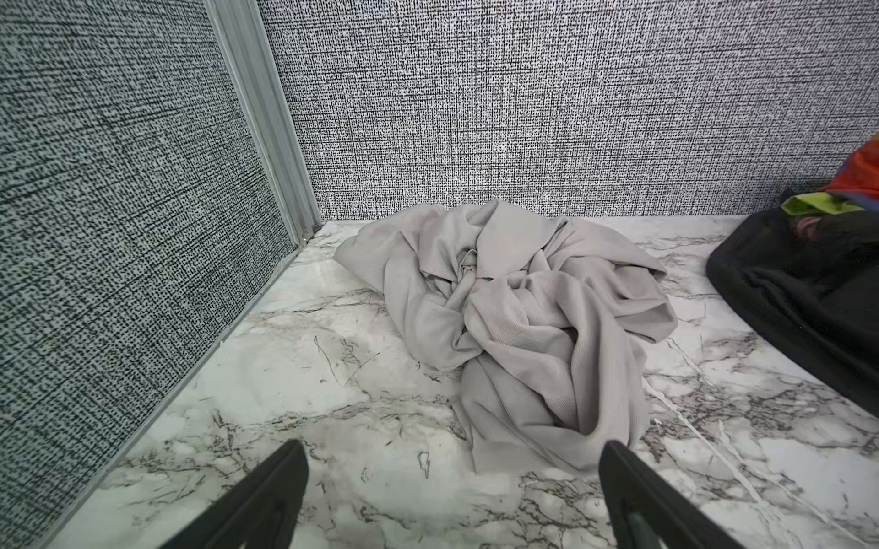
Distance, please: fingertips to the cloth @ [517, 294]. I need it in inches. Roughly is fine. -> 5
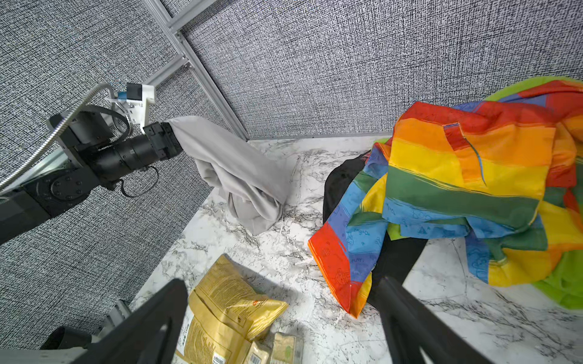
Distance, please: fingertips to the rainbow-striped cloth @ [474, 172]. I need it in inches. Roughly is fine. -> 15
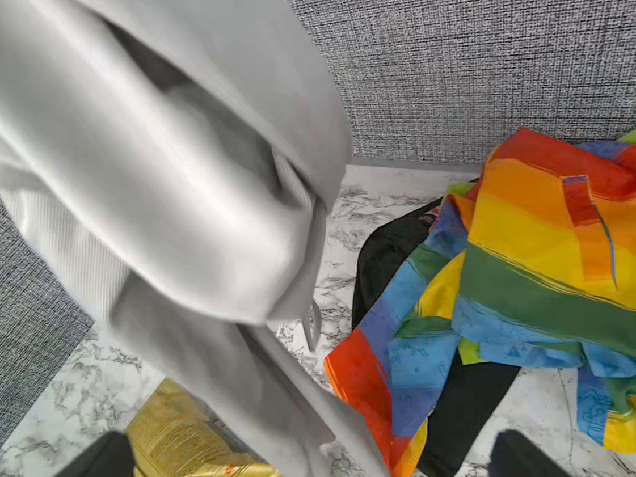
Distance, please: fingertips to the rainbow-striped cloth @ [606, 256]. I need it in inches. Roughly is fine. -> 15
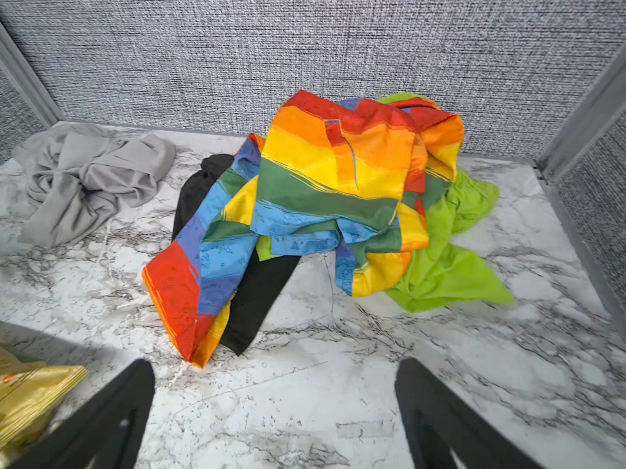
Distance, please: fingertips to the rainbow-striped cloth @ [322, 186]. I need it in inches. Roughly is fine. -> 11
